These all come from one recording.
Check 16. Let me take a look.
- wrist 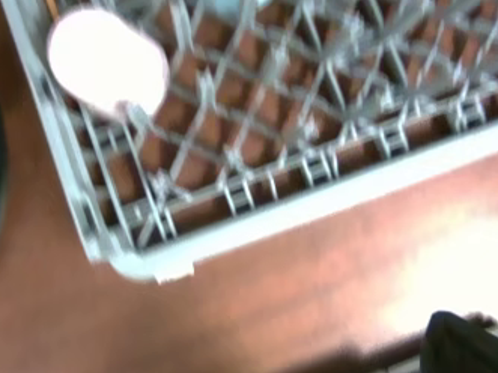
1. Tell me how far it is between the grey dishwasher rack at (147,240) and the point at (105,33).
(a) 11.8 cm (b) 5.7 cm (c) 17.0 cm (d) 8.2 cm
c
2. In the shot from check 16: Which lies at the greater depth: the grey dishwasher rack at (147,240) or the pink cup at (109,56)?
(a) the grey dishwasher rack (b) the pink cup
a
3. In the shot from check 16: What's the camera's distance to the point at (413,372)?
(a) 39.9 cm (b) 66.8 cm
a
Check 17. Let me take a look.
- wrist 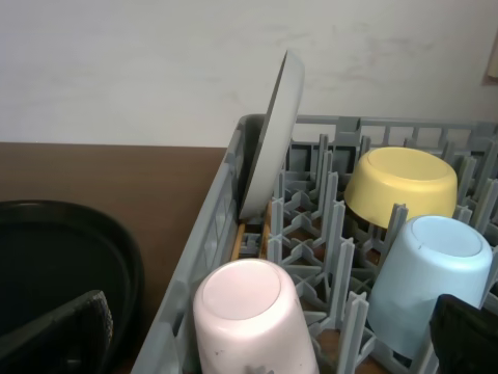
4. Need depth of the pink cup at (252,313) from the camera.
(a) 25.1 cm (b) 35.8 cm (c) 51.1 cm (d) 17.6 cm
d
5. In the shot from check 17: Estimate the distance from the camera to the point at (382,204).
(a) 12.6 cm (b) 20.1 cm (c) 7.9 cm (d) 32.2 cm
d
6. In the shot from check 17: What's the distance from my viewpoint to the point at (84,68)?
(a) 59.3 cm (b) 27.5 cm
a
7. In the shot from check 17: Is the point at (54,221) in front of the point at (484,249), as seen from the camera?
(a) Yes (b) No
b
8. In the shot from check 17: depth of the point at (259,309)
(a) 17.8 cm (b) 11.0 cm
a
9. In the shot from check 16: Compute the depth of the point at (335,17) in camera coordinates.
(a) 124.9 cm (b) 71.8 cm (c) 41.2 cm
c
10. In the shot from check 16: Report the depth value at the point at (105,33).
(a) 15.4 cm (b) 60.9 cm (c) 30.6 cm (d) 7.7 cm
c
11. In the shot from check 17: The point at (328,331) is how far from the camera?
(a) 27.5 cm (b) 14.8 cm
a
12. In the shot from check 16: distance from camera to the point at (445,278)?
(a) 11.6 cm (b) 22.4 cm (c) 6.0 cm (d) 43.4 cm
d
